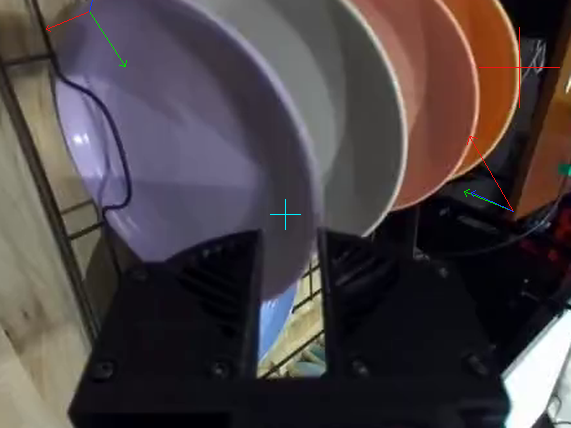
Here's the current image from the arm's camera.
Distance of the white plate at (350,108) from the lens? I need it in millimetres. 244 millimetres
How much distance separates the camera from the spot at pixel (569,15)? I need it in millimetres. 1080 millimetres
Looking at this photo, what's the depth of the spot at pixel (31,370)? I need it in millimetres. 334 millimetres
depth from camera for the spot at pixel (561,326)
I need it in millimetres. 1895 millimetres
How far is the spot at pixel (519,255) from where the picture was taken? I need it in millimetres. 2146 millimetres
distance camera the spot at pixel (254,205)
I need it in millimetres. 221 millimetres
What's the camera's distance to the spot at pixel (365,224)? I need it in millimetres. 259 millimetres
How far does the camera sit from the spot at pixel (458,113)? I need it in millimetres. 290 millimetres
